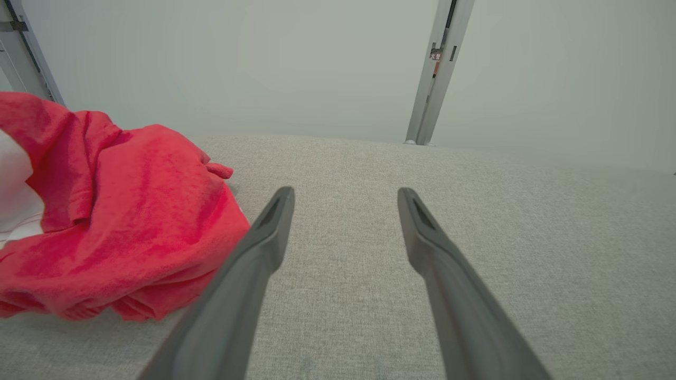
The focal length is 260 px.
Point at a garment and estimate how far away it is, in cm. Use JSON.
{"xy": [125, 225], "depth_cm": 15.2}
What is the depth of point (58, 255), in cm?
14.2
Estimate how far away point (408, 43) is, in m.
0.604
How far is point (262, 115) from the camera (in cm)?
70.5
